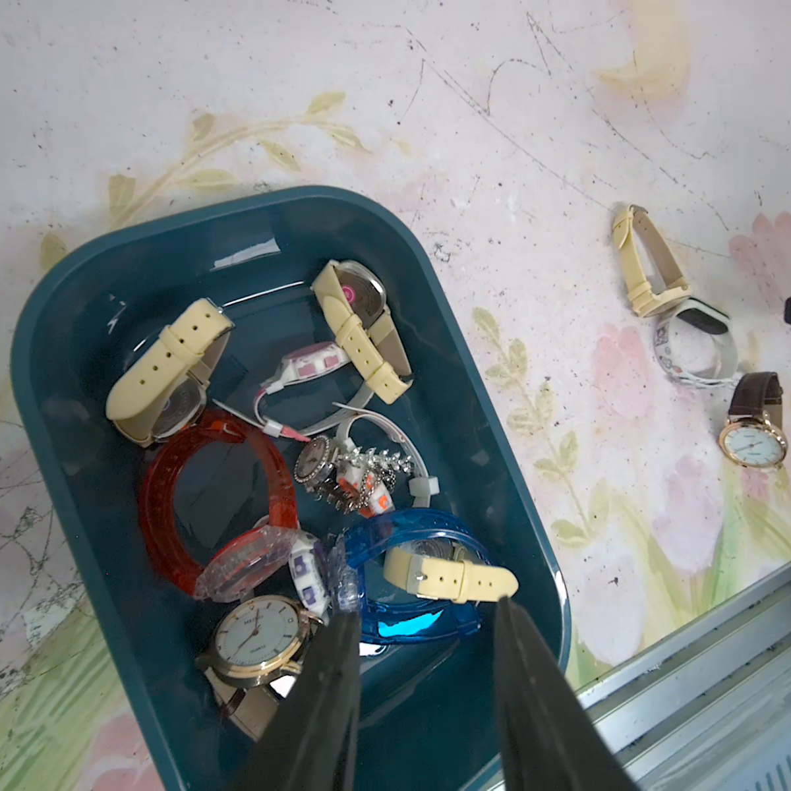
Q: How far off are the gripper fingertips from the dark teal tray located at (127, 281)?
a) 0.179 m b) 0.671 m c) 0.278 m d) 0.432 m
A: a
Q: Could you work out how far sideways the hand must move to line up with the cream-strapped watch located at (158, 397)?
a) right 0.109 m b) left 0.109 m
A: b
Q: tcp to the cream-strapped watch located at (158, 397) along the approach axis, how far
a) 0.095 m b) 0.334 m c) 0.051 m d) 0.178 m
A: a
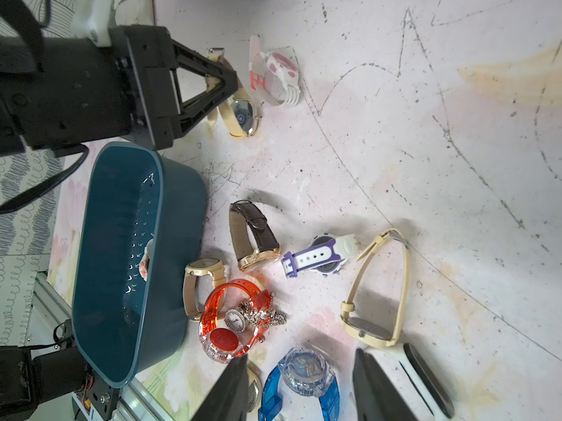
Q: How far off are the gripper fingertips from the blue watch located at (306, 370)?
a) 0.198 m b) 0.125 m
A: b
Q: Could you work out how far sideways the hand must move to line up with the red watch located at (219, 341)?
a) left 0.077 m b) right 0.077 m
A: a
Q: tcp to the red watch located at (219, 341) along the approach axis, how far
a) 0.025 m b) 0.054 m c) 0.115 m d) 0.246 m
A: c
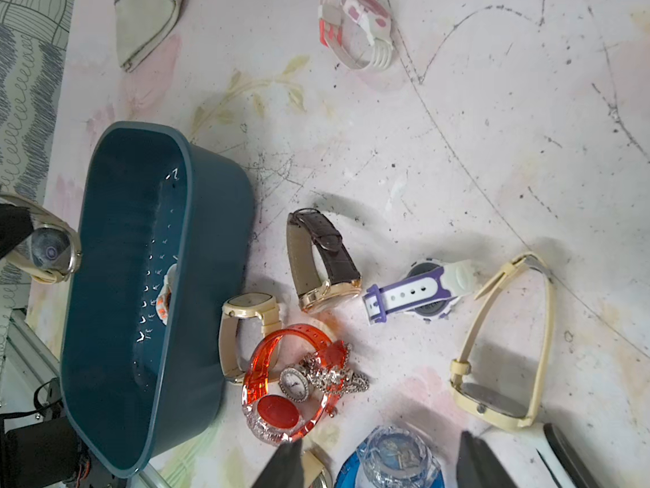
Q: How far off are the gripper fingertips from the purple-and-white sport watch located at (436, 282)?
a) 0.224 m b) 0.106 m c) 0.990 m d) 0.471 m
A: b
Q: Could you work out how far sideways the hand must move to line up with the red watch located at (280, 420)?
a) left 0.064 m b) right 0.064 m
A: a
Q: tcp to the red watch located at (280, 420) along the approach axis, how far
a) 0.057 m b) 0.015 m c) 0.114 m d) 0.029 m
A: c
